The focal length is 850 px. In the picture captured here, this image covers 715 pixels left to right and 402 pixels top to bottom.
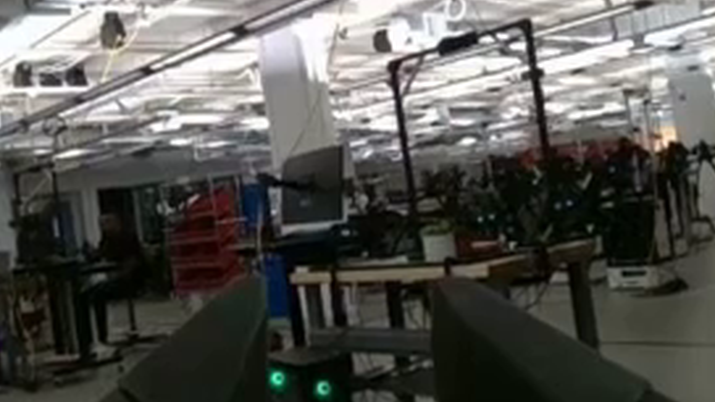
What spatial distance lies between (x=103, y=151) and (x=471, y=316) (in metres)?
5.712

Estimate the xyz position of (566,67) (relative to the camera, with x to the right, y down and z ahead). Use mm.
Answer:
(1237, -811, 5243)

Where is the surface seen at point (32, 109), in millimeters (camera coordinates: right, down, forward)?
(-2125, -602, 5321)

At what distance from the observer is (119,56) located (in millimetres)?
5401

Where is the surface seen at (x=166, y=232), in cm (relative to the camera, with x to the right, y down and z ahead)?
(-125.5, 20.4, 544.3)

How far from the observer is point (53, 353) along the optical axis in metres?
5.296

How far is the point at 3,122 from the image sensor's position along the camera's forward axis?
208.13 inches

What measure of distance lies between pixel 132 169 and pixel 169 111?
468 mm

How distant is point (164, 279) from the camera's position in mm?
5450

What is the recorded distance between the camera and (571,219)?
413.6 cm

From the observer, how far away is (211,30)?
546.0 cm

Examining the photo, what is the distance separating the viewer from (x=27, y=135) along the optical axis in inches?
212.44

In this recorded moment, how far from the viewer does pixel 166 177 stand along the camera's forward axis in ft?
18.300

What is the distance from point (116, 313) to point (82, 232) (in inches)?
23.21

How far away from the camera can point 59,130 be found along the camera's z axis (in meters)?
5.400

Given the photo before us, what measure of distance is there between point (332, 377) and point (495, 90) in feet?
6.634

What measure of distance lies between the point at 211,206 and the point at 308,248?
1342mm
